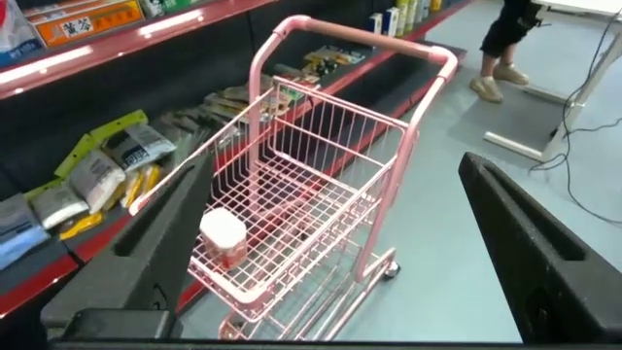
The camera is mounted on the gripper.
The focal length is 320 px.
> camera to the spot at pixel column 178, row 107 distance pls
Its depth is about 114 cm.
> How far away from the viewer does the spot at pixel column 548, row 116 sit?
Close to 188 cm.
> Which is further off, the spot at pixel column 86, row 154 or the spot at pixel column 461, row 106?
The spot at pixel column 461, row 106 is farther.
> does the camera sit more than 200 cm from the spot at pixel column 433, row 302
(yes/no)
no
> What's the z-distance of the spot at pixel column 458, row 254 from the camera?
The spot at pixel column 458, row 254 sits about 129 cm away.
> Can you tell how far the spot at pixel column 435, row 17 is from the camera?
Roughly 166 cm.
